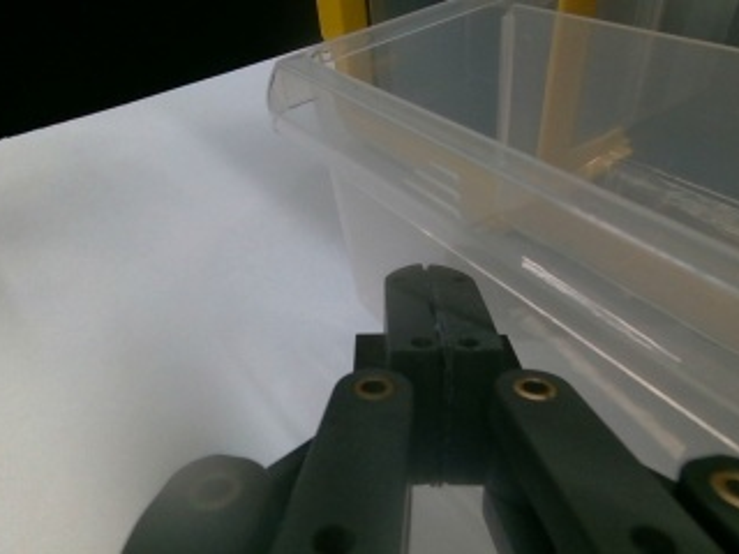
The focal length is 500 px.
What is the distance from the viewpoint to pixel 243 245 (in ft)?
0.77

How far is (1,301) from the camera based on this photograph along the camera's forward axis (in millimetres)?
221

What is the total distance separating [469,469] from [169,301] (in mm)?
166

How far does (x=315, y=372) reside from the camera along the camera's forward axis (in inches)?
6.92

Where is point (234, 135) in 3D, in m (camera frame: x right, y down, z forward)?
(-0.087, -0.091, 0.324)

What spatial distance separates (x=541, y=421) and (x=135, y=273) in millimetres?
208

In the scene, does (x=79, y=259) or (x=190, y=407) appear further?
(x=79, y=259)

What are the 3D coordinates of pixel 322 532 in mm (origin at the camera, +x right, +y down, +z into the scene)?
(-5, 25, 49)

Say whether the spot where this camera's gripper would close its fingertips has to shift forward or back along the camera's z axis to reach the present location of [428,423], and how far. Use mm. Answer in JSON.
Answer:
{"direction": "back", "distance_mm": 34}

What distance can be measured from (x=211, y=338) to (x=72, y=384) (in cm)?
5.0

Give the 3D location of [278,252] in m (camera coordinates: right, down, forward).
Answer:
(-0.041, -0.011, 0.228)

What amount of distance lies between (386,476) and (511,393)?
0.02 m

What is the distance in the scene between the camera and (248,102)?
363 mm

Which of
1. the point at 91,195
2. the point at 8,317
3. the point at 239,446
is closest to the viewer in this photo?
the point at 239,446

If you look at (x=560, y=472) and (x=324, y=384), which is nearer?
(x=560, y=472)

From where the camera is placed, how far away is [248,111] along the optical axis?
349mm

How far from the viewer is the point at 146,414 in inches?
6.67

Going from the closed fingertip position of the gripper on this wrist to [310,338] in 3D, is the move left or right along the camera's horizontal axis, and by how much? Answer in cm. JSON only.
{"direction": "left", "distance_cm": 3.4}

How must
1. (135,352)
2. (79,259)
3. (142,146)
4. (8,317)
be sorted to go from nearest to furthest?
(135,352), (8,317), (79,259), (142,146)

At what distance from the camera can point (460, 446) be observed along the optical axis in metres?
0.08

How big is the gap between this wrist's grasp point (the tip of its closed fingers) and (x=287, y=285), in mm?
110

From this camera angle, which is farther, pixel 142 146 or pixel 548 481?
pixel 142 146

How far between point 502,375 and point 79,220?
26.1 centimetres

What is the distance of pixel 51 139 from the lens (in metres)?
0.35

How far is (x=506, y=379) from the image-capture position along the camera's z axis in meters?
0.07

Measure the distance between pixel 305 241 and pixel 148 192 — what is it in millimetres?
108

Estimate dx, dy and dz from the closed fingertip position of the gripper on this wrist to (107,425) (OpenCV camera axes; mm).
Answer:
(-99, 43, 56)
